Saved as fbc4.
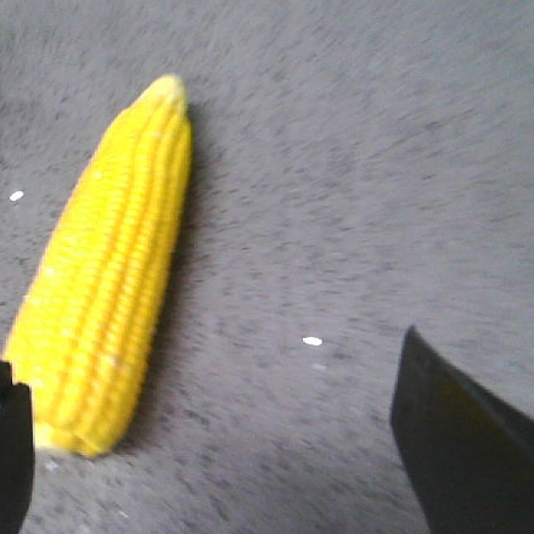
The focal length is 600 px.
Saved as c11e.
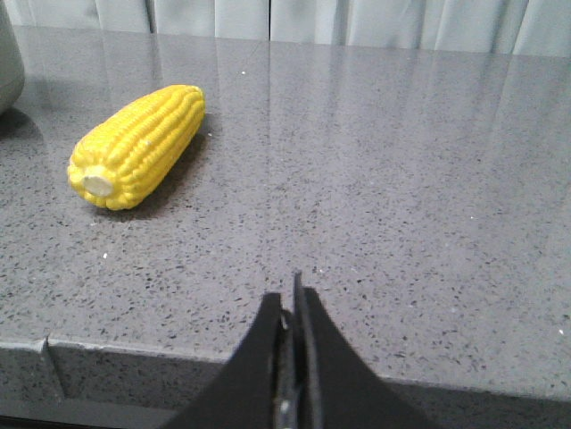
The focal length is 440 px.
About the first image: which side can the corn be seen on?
left
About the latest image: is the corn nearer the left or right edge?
left
